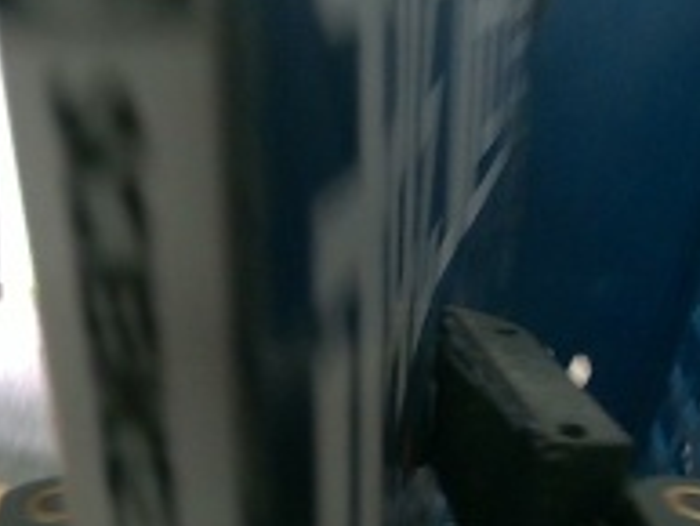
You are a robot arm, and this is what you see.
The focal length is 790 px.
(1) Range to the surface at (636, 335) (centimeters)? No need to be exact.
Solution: 23cm
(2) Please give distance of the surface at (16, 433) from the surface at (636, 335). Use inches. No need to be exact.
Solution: 54in
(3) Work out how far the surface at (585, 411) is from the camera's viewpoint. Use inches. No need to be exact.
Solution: 3in
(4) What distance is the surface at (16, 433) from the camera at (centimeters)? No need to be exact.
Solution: 138cm
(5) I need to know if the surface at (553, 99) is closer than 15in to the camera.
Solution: yep
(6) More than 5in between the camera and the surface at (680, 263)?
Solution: yep
